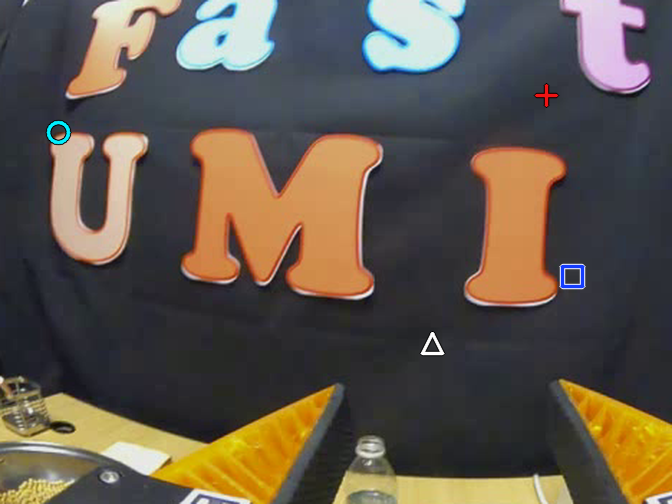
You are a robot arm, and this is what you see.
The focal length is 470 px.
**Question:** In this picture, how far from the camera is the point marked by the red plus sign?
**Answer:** Approx. 61.2 centimeters

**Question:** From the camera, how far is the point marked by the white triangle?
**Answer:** Approx. 72.2 centimeters

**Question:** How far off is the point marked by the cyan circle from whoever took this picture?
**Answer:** Approx. 78.8 centimeters

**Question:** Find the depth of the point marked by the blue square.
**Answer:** Approx. 65.8 centimeters

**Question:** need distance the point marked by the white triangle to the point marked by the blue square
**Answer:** Approx. 25.5 centimeters

